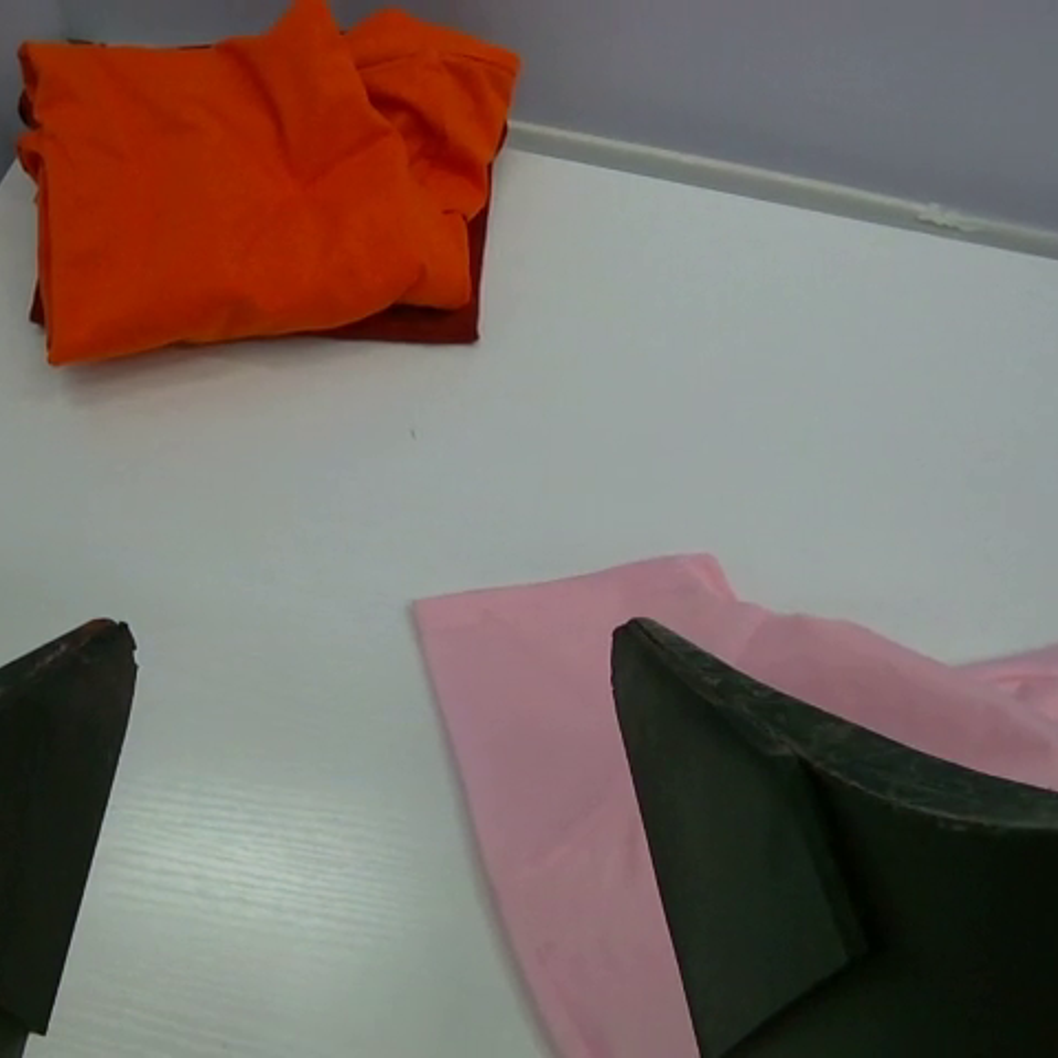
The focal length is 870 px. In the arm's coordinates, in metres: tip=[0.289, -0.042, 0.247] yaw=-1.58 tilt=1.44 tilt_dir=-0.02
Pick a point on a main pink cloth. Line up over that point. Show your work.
Main pink cloth: pixel (516, 655)
Where the gripper would land: (341, 880)
Offset right in the picture: about 0.077 m
Offset up in the picture: about 0.099 m
Picture right, in the arm's axes = (cos(yaw), sin(yaw)) = (cos(-1.58), sin(-1.58)) = (-0.009, -1.000)
Picture up, in the arm's axes = (-sin(yaw), cos(yaw)) = (1.000, -0.009)
Move = offset right * picture right + offset up * picture up = 0.077 * (-0.009, -1.000) + 0.099 * (1.000, -0.009) = (0.098, -0.078) m
New position = tip + move = (0.289, -0.042) + (0.098, -0.078) = (0.387, -0.120) m
Length of the move = sqrt(0.098^2 + (-0.078)^2) = 0.125 m
Lined up already (within 0.02 m)? 0.125 >= 0.02, so no
